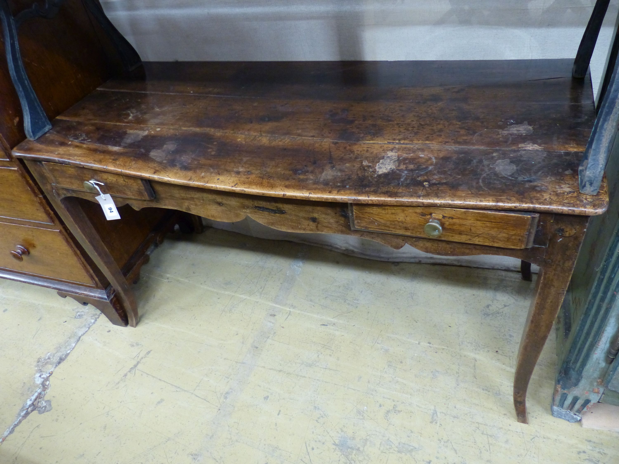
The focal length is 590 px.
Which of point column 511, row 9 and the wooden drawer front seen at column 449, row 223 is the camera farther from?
point column 511, row 9
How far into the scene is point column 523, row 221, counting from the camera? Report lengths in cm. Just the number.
136.8
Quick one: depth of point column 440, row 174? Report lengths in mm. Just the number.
1460
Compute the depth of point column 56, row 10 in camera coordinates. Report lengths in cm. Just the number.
197.7
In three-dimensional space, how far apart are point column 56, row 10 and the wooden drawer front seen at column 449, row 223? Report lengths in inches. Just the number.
59.1
